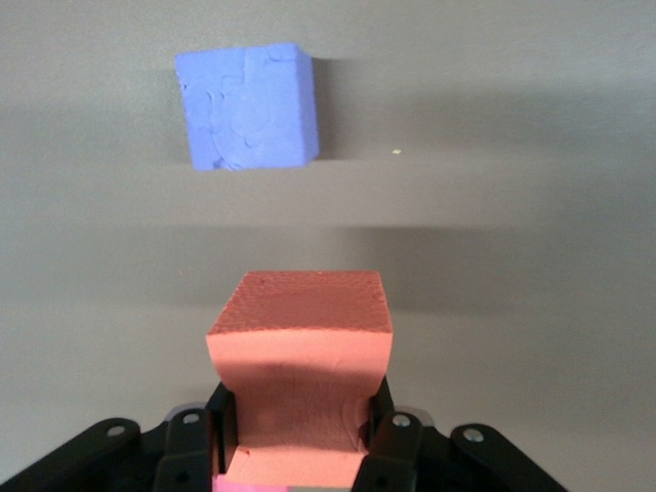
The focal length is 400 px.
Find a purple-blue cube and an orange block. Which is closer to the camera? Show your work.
Purple-blue cube: at (247, 96), depth ~ 19.8 cm
Orange block: at (299, 340), depth ~ 13.2 cm
Compare the depths: 13.2 < 19.8
Answer: orange block
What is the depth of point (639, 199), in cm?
25.4
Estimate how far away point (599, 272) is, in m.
0.273
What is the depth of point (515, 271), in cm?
27.9
